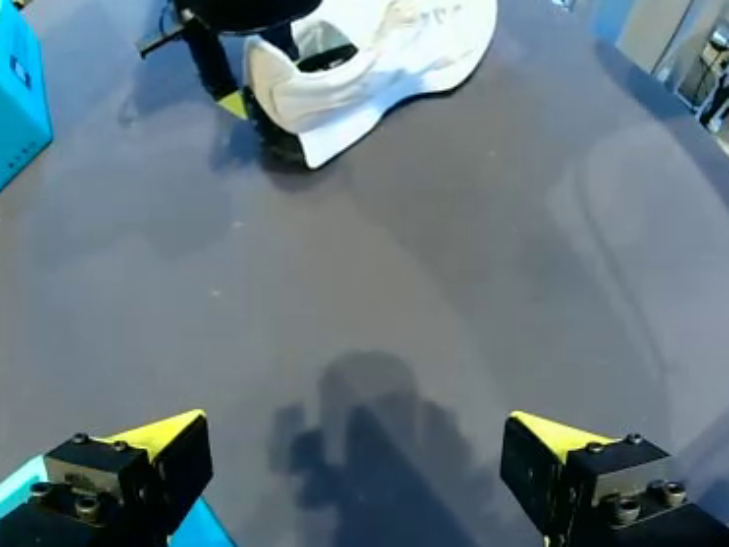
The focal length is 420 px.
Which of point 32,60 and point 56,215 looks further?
point 32,60

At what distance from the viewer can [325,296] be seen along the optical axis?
0.31m

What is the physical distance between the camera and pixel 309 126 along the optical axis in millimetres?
319

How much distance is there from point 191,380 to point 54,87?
19.58 inches

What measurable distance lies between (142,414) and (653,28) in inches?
38.34

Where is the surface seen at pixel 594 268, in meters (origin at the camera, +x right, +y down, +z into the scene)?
(0.190, -0.003, 0.307)

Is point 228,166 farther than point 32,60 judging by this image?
No

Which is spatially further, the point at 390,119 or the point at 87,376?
the point at 390,119

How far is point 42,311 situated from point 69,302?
0.134 feet

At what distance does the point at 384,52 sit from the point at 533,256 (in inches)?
7.91

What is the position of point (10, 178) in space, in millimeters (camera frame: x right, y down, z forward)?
(-454, -118, 379)

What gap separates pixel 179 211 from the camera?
34.5cm

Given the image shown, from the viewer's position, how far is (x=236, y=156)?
361mm

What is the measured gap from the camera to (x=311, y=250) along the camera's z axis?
324mm

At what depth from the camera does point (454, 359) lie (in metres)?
0.29

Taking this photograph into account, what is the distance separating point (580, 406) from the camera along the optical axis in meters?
0.27

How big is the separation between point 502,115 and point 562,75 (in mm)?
108

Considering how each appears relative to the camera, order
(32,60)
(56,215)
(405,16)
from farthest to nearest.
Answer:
1. (32,60)
2. (56,215)
3. (405,16)

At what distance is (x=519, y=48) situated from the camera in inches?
15.59

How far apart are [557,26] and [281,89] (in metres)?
0.37

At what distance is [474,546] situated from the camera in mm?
242

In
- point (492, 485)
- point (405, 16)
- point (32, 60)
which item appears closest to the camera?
point (492, 485)

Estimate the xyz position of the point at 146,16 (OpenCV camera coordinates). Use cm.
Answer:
(-32.5, -38.0, 46.9)
